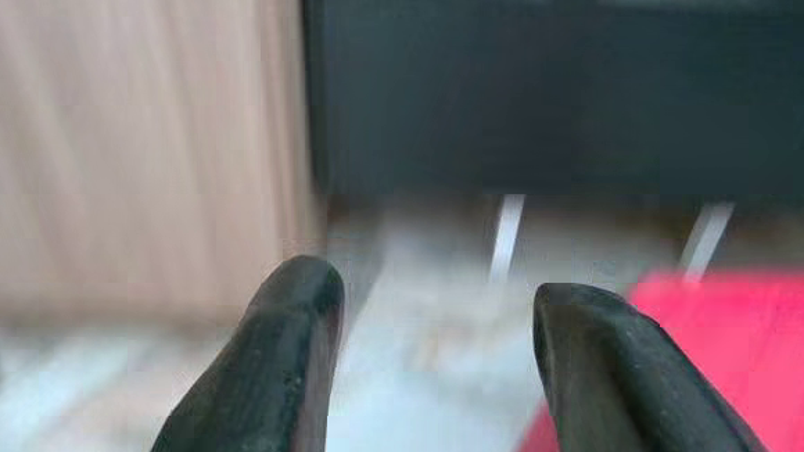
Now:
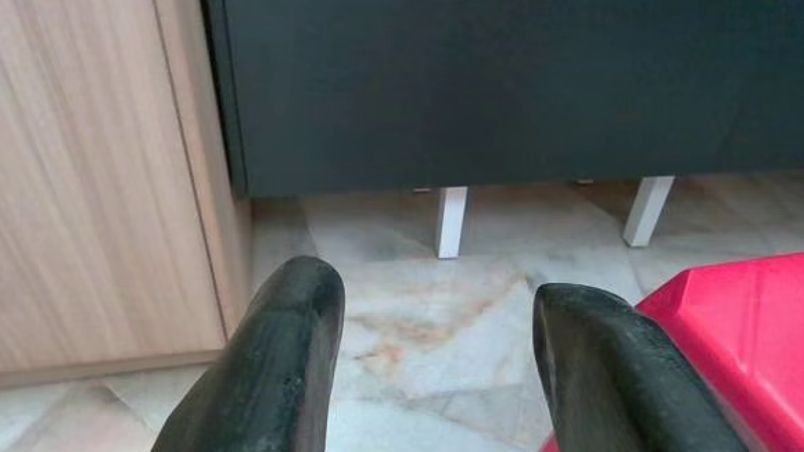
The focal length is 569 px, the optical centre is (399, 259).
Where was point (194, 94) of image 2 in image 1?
[287, 106]
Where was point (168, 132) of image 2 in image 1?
[263, 134]
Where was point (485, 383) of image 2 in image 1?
[516, 379]
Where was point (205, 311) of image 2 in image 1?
hidden
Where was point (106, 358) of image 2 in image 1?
[196, 313]
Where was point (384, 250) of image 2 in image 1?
[444, 252]
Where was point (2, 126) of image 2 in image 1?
[143, 121]
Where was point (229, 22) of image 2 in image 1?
[323, 46]
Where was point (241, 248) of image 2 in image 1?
[316, 236]
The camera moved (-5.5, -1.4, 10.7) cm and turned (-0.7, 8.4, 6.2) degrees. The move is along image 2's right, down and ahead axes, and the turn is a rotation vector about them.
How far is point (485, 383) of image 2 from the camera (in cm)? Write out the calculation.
Same point in image 1: (516, 379)
Lens distortion: small
Corrected for the turn = (516, 379) rotated by (0.7, -8.4, -6.2) degrees = (443, 361)
Shift in x = 443 - 485 = -42 px
Pixels from centre = 443 - 399 = 44 px
Depth = (focal length * move right - pixels from centre * move ahead) / shift = (569 * (-5.5) - 44 * 10.7) / (-42) = (-3129.5 - 470.8) / (-42) = -3600.3 / (-42) = 85.7 cm
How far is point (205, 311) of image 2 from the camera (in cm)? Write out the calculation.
Same point in image 1: hidden, so can't triangulate
Estimated depth ~ 70.5 cm
